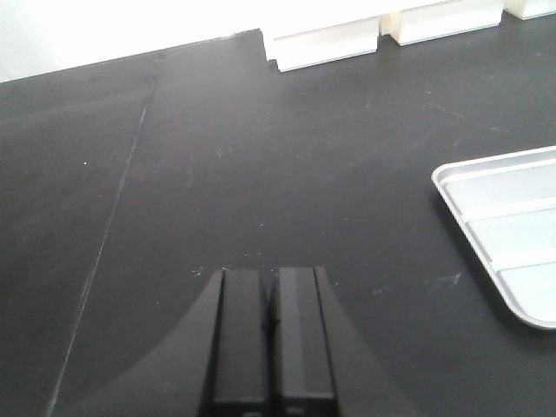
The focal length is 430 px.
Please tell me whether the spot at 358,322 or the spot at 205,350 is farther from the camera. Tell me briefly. My answer is the spot at 358,322.
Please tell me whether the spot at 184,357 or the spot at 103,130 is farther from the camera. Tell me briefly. My answer is the spot at 103,130.
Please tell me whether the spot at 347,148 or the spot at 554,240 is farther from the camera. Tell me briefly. My answer is the spot at 347,148.
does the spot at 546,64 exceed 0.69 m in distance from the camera No
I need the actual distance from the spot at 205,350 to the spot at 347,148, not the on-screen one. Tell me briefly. About 0.335 m apart.
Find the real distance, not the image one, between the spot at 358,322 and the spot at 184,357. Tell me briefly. Roughly 0.194 m in a straight line.
